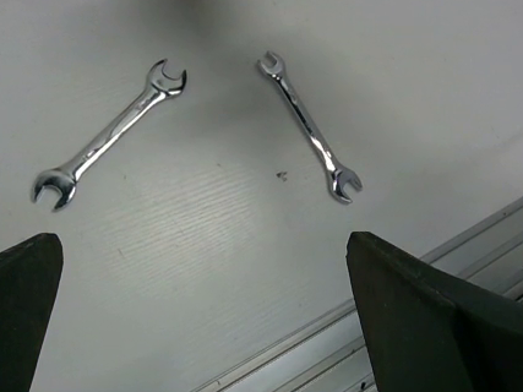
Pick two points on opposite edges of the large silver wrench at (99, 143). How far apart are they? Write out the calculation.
Physical size ~ 13.0 cm
Edge pixels: (54, 189), (168, 76)
Size in the image = sqrt((168 - 54)**2 + (189 - 76)**2) = 161 px
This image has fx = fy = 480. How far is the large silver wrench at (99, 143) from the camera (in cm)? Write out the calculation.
Distance = focal length * physical size / size in the image = 480 * 13.0 / 161 = 38.8 cm
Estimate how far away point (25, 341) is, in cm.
12.3
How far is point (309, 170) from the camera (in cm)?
41.1
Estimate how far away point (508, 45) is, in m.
0.53
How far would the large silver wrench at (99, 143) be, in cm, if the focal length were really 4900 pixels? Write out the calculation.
Distance = focal length * physical size / size in the image = 4900 * 13.0 / 161 = 395.7 cm
